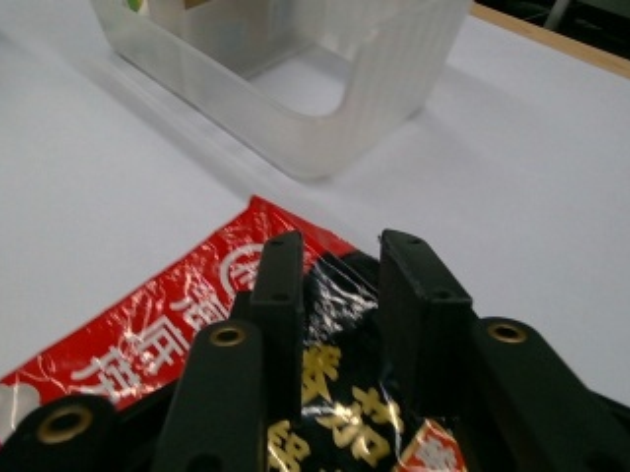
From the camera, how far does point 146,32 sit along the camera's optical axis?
25.5 cm

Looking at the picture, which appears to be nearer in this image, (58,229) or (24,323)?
(24,323)

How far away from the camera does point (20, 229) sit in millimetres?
219

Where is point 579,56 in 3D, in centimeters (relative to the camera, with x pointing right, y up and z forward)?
(24.4, 16.6, 39.6)

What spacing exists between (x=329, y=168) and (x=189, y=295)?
0.367ft

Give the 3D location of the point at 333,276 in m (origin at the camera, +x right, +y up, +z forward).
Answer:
(0.007, -0.016, 0.175)

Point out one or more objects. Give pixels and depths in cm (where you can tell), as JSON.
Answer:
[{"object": "packet", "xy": [188, 295], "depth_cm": 16.7}, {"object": "clear bin", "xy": [323, 118]}]

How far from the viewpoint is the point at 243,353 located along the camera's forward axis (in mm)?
65

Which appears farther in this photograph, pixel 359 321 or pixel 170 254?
pixel 170 254

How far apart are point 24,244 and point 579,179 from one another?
0.320m

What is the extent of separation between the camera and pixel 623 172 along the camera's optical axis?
276mm

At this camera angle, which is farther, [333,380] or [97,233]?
[97,233]

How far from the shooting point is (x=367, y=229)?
233 mm

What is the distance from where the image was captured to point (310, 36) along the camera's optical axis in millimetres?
327

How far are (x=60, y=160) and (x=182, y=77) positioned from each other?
0.088 meters

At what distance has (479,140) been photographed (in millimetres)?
284

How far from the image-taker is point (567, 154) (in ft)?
0.928
